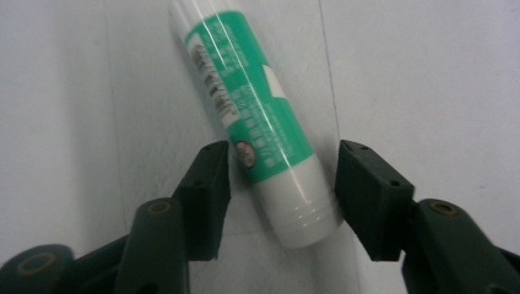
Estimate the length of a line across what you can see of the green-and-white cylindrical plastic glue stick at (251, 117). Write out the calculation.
Physical size ≈ 2.1 cm
Opposite edges: (227, 129), (286, 100)
Size in the image = √((286 - 227)² + (129 - 100)²) = 66 px
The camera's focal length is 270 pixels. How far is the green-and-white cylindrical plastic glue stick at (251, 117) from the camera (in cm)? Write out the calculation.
Distance = focal length · physical size / size in the image = 270 · 2.1 / 66 = 8.6 cm
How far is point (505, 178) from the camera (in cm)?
11.5
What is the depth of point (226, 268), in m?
0.109
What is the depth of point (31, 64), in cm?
10.8
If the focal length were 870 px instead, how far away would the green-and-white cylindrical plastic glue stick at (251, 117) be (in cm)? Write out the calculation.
Distance = focal length · physical size / size in the image = 870 · 2.1 / 66 = 27.7 cm
